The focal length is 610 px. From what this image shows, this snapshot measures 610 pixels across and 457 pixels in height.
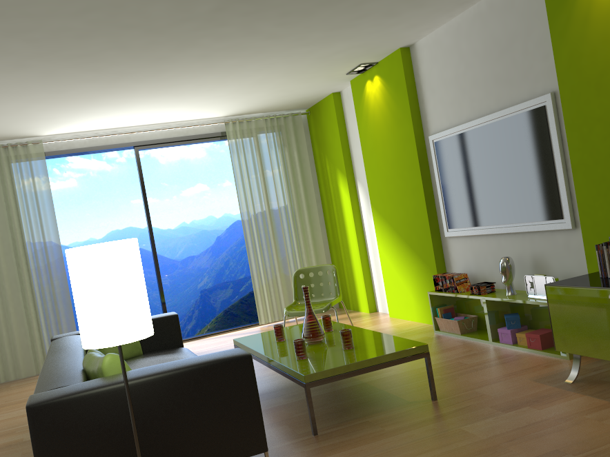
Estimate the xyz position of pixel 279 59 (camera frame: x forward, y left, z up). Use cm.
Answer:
(539, 22, 148)

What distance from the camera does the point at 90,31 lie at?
3.92 m

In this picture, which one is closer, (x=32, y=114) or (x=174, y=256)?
(x=32, y=114)

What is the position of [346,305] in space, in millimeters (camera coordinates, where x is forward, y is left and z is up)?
(7834, -533, -990)

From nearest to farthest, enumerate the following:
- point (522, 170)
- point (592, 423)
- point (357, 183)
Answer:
1. point (592, 423)
2. point (522, 170)
3. point (357, 183)

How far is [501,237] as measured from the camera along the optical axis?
4967 millimetres

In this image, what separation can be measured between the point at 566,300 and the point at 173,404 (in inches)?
90.0

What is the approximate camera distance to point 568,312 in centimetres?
356

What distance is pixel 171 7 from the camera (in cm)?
377

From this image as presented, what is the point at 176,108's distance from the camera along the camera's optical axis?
6587mm

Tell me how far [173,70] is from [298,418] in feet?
10.0

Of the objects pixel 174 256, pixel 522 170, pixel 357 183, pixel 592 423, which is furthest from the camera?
pixel 174 256

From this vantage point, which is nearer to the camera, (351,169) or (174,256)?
(351,169)

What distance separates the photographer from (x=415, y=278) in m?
6.12

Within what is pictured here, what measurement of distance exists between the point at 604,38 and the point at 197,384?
3031mm

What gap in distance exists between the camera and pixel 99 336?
2296mm

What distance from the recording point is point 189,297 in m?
13.5

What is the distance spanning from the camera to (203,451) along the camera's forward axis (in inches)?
109

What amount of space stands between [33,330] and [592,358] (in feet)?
18.1

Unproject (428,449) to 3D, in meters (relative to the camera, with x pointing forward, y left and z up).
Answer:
(2.98, -0.60, -1.08)

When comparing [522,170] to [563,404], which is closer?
[563,404]

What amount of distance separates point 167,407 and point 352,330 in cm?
203

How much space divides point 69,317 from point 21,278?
0.68 meters
